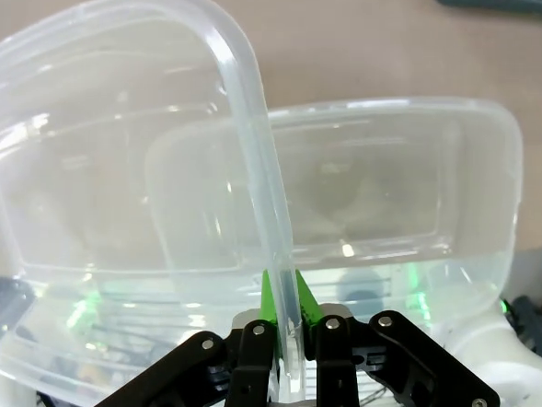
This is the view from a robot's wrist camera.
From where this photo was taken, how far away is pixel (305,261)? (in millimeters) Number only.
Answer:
389
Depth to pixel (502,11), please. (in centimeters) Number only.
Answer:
25.7
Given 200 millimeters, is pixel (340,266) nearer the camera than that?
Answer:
no
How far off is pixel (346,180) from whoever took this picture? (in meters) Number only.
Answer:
0.350
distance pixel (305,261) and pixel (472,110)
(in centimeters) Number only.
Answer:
25.9
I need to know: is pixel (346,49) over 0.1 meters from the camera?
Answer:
yes
